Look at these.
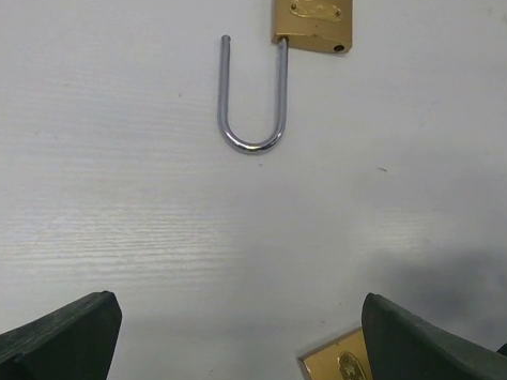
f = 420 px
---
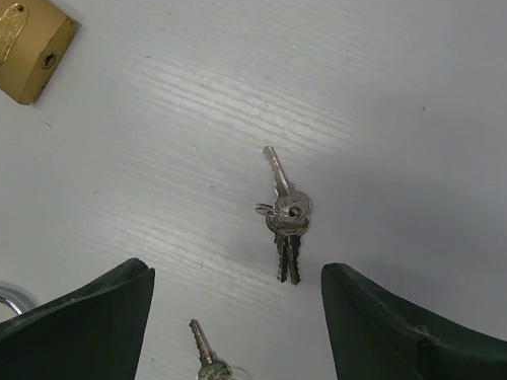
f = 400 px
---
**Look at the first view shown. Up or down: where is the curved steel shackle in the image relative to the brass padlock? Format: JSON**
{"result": "down"}

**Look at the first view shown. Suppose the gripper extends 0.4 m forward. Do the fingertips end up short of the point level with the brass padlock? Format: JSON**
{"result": false}

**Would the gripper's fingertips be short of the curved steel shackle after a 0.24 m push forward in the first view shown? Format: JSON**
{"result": false}

